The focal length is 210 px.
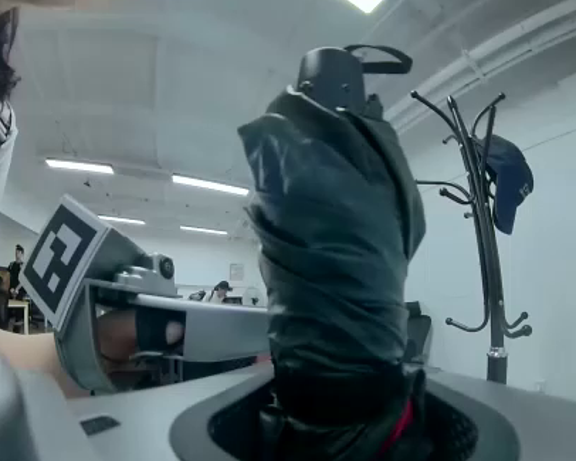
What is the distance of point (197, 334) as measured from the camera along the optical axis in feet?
0.379

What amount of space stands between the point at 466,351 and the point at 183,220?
6.354 meters

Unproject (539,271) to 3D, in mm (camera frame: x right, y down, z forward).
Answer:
(1715, 238, 827)

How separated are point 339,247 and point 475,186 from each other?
1.948ft

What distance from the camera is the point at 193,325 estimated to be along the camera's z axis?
4.57 inches

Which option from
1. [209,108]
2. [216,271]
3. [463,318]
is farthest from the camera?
[216,271]

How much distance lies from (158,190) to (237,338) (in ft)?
17.591

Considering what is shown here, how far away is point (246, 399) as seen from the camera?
66mm

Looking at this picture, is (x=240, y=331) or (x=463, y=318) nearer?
(x=240, y=331)

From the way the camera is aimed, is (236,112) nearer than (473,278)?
No

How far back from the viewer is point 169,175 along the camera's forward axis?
4.094 metres

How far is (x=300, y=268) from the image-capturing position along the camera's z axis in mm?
79

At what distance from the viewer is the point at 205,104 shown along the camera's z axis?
2.812 meters

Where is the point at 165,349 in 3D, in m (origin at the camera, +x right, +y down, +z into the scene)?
(-0.078, 0.068, 0.115)

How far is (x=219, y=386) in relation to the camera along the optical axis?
2.73 inches

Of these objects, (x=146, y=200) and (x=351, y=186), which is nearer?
(x=351, y=186)

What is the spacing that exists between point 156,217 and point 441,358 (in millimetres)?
6570

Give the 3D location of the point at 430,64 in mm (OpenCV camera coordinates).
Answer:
(1250, -1672, 1522)

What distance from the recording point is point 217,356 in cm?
11.6

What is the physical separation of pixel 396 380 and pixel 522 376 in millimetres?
1976

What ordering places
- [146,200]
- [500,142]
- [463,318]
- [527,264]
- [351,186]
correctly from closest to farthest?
[351,186] < [500,142] < [527,264] < [463,318] < [146,200]

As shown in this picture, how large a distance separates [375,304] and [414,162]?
2.628 metres

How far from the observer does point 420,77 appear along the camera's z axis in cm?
167.4
